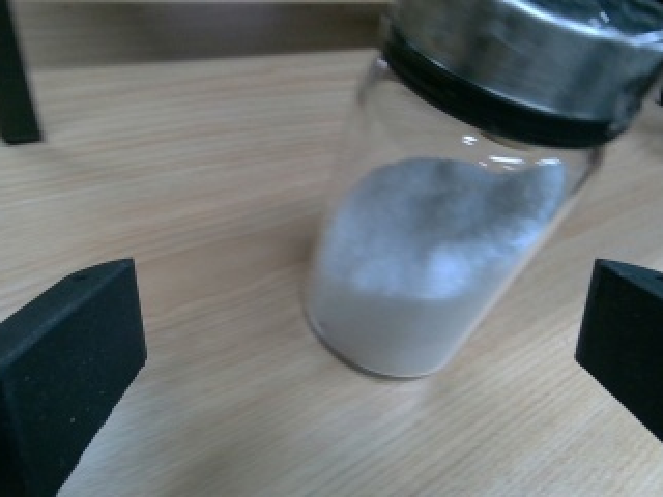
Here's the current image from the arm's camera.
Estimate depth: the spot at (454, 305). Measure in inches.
About 5.0 inches from the camera.

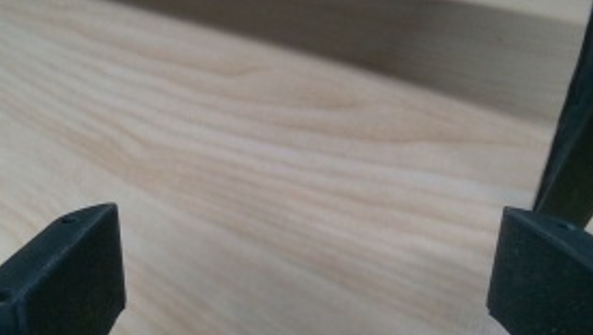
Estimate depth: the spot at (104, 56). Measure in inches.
About 7.5 inches from the camera.

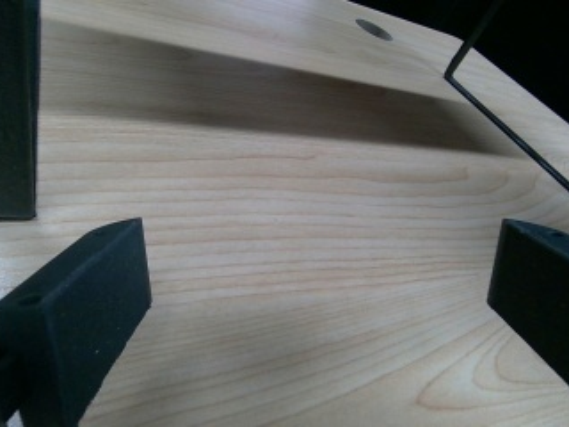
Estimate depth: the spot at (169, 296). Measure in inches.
About 5.3 inches from the camera.

